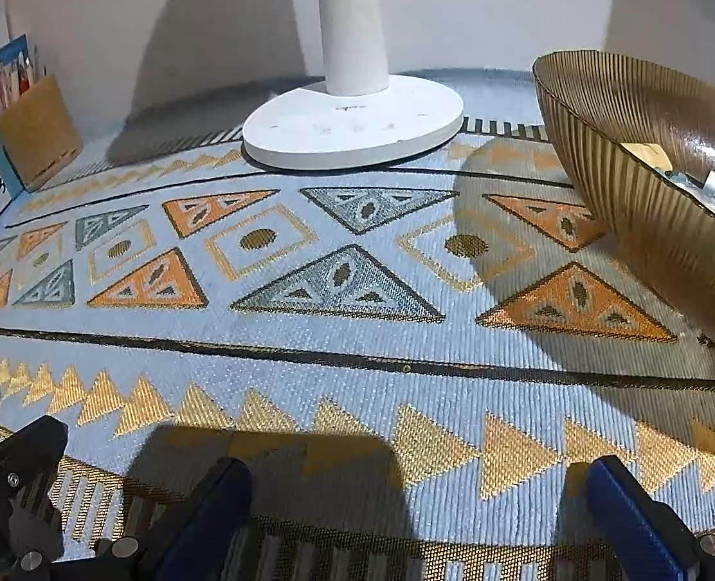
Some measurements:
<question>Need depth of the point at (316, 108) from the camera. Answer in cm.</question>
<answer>26.8 cm or so.</answer>
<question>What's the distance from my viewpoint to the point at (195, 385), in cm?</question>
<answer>Around 13.8 cm.</answer>
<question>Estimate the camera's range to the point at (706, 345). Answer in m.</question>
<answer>Looks like 0.117 m.</answer>
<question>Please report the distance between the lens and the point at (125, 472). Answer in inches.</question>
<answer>I'd estimate 4.5 in.</answer>
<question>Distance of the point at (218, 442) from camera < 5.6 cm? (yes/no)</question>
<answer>no</answer>
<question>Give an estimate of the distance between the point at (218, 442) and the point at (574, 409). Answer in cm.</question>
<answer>I get 11.9 cm.</answer>
